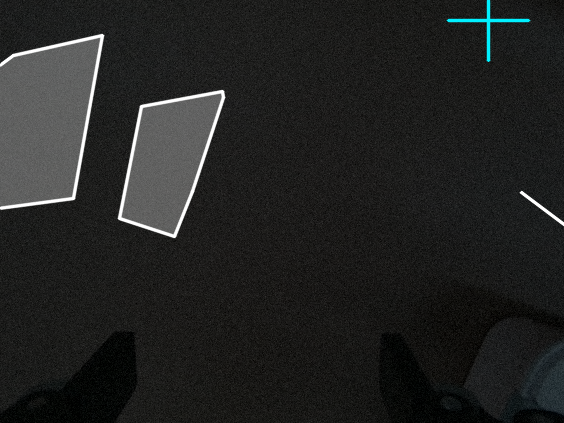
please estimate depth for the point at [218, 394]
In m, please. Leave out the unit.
0.602
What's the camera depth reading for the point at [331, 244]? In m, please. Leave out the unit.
0.571
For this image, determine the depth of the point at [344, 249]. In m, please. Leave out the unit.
0.572
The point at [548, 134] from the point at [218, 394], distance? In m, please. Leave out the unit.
0.580
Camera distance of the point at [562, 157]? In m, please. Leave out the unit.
0.553
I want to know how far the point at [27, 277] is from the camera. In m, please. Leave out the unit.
0.578
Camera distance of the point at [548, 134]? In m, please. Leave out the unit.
0.549
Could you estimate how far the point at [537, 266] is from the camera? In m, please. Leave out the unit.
0.573
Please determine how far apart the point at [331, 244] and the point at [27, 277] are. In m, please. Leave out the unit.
0.424
